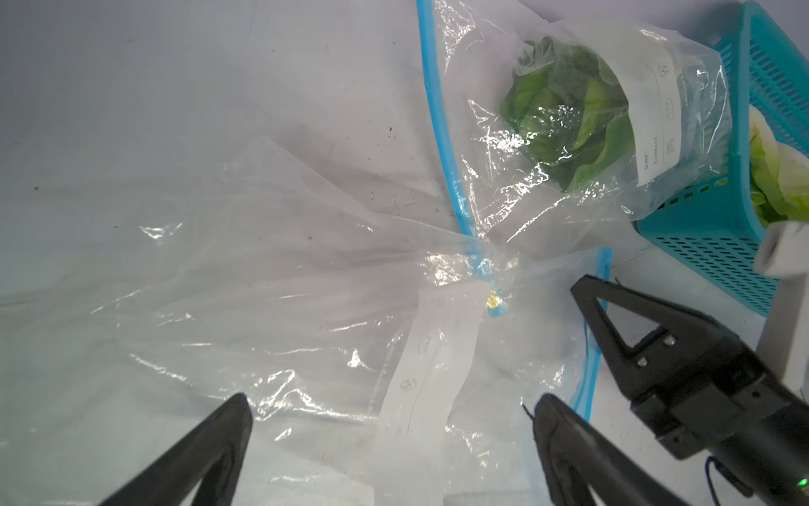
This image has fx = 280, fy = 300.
Input: If this image were displayed mirrored, would the part of the teal basket at (706, 227) show up on the left or right half?
Output: left
Input: Is the teal basket at (706, 227) farther from the right or left edge of the photo?
Output: left
